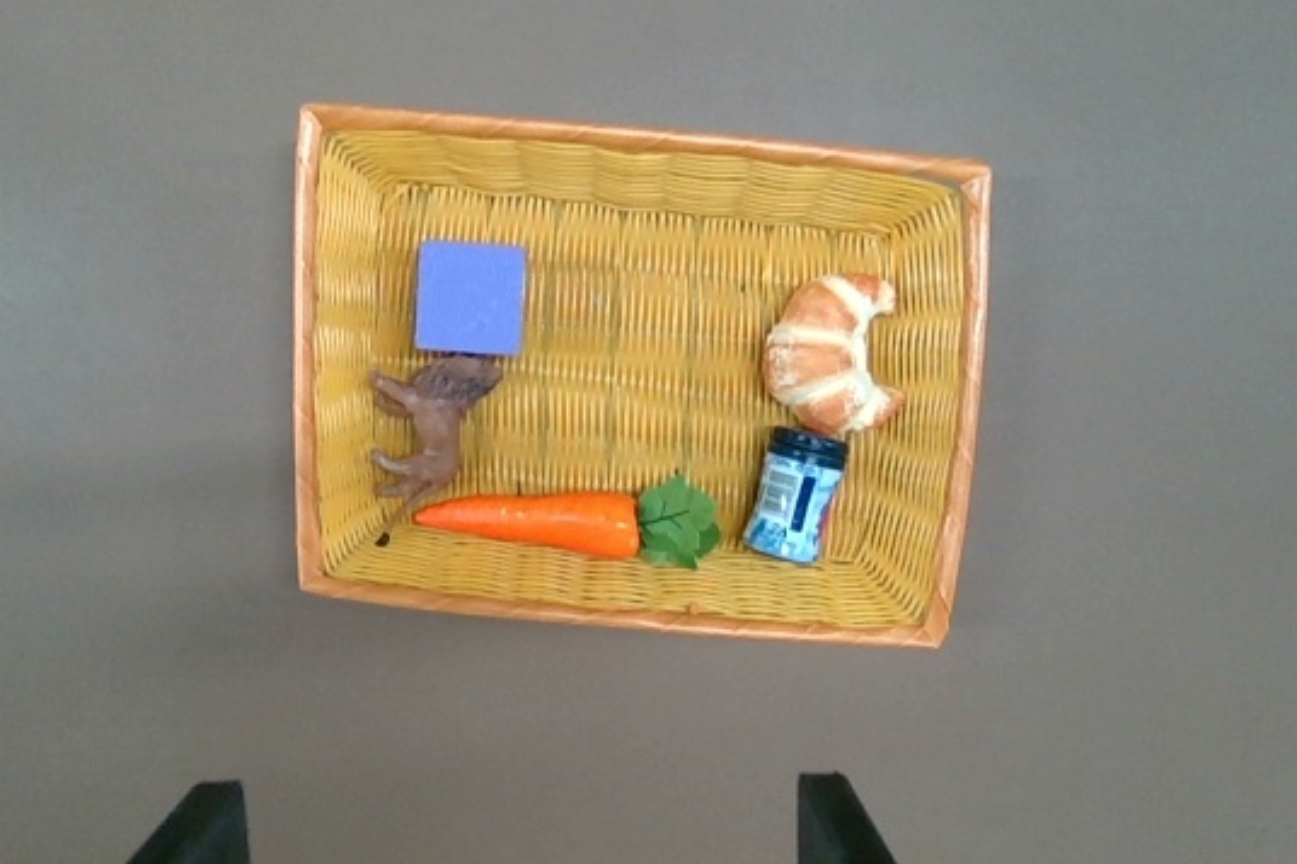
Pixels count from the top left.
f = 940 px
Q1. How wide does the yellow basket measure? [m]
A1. I'd estimate 0.394m.

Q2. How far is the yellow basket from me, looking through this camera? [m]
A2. Close to 0.588m.

